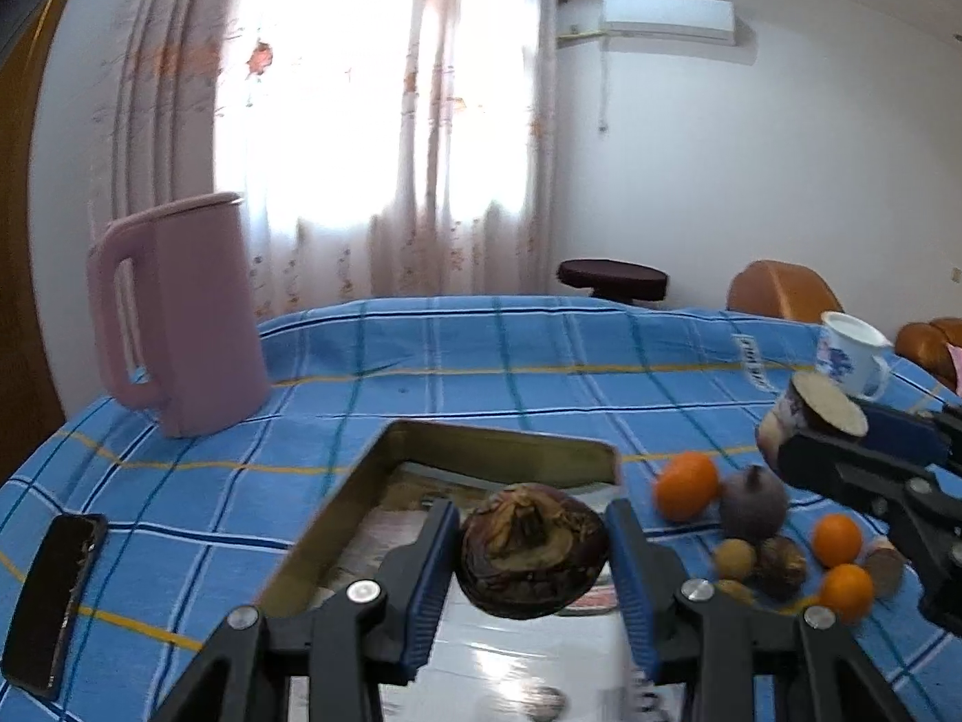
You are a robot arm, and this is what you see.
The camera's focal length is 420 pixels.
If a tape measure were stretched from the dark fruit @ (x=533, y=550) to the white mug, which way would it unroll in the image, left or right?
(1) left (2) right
(2)
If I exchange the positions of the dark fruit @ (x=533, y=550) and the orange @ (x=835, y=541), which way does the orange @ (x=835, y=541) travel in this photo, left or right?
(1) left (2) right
(1)
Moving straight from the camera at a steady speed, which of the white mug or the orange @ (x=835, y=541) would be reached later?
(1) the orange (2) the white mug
(2)
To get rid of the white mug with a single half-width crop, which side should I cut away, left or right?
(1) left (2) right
(2)
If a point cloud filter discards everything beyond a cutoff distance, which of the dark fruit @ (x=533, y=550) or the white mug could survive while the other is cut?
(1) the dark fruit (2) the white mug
(1)
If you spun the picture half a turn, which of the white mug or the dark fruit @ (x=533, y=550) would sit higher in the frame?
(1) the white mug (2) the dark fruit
(2)
